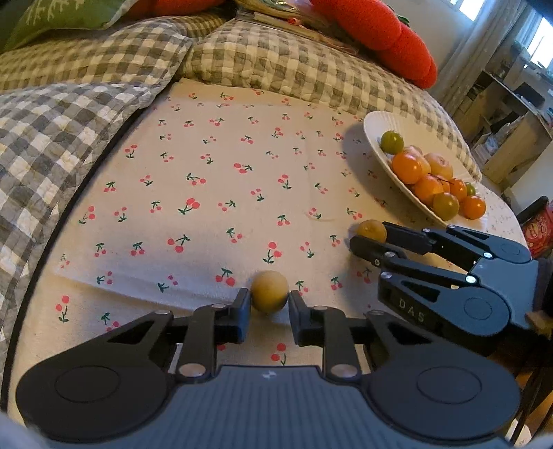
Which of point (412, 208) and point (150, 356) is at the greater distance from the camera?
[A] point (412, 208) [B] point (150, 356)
A

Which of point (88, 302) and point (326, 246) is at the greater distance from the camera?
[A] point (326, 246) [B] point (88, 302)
A

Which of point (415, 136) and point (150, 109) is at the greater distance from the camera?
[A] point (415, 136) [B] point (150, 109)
A

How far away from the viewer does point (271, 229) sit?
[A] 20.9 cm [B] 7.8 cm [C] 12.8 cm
A

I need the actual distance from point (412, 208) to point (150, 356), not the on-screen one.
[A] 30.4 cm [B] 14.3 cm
A

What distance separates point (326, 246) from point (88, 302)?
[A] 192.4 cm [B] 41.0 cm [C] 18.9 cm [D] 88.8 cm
C

